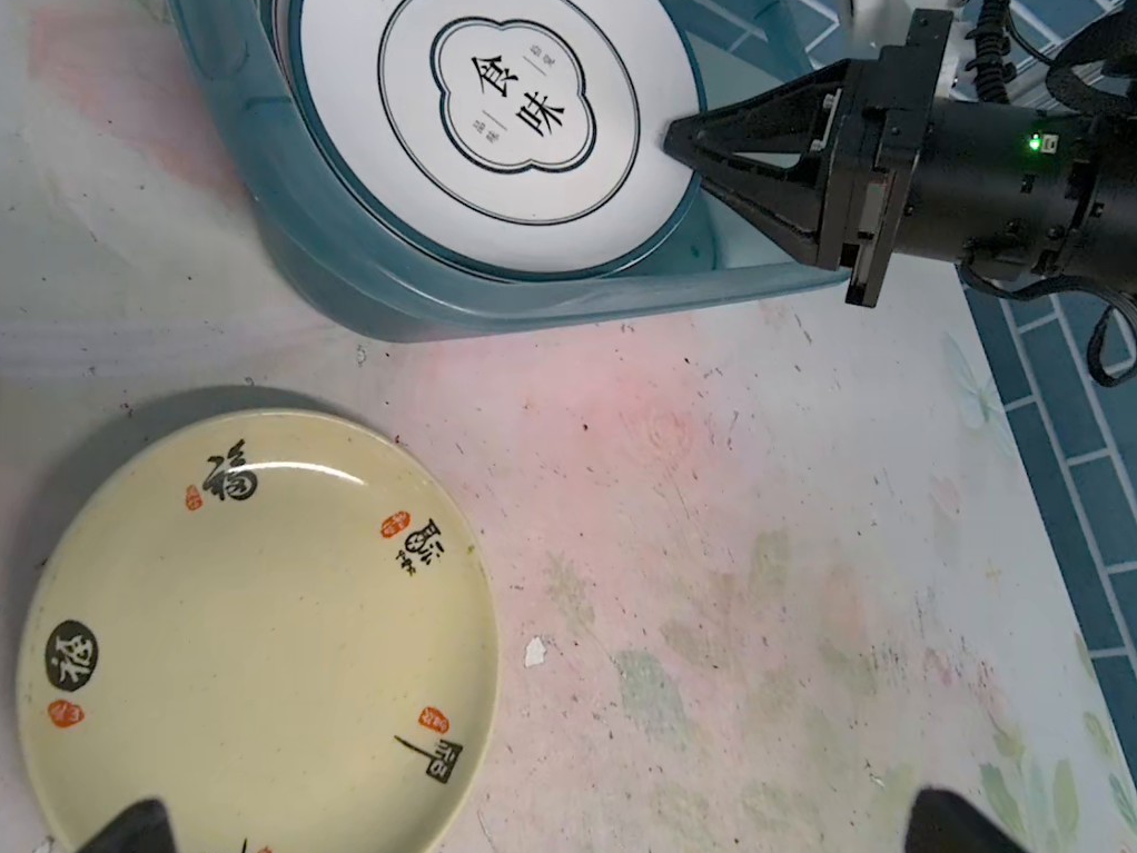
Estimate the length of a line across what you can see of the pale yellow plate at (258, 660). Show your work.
Actual size ≈ 15.2 cm
Edge pixels: (71, 527), (457, 811)
Size in pixels = √((457 − 71)² + (811 − 527)²) = 479 px
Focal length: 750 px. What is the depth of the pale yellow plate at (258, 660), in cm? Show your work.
Depth = focal length × actual size / size in pixels = 750 × 15.2 / 479 = 23.8 cm
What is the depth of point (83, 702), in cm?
21.7
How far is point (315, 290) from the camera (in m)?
0.294
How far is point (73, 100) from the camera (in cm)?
27.6
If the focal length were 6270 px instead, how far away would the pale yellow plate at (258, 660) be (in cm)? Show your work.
Depth = focal length × actual size / size in pixels = 6270 × 15.2 / 479 = 199.0 cm
